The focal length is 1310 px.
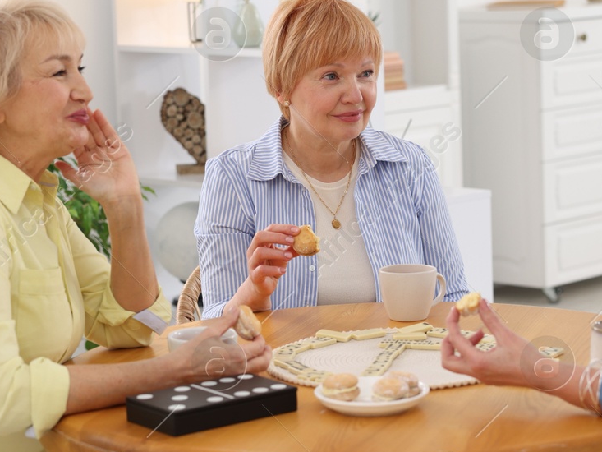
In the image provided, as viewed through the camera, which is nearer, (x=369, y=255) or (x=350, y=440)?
(x=350, y=440)

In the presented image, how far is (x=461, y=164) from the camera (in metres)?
5.84

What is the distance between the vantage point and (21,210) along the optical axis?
1.89 meters

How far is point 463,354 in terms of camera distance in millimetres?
1629

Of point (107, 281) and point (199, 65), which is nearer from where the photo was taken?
point (107, 281)

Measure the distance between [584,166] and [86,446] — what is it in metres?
4.35

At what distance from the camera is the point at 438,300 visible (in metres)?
2.37

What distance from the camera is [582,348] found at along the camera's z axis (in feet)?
6.40

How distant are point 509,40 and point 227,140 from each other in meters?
2.15

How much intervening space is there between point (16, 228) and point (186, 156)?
2.34 meters

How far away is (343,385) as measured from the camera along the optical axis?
5.47ft

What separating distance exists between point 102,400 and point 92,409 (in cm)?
2

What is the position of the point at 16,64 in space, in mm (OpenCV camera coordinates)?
(-397, -226, 1853)

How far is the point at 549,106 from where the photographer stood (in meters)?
5.51

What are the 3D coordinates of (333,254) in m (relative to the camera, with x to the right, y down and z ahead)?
(0.06, 0.05, 2.45)

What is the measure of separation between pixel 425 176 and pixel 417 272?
456 mm

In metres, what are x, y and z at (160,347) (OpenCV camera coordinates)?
(-0.22, 0.19, 2.12)

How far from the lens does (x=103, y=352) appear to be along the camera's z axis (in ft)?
6.96

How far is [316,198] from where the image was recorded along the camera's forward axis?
2.50 meters

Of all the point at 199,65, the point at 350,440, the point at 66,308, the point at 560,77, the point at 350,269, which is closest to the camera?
the point at 350,440

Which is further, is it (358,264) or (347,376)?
(358,264)

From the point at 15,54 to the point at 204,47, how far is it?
195 cm

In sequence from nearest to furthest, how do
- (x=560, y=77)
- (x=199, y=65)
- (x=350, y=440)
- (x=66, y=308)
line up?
1. (x=350, y=440)
2. (x=66, y=308)
3. (x=199, y=65)
4. (x=560, y=77)
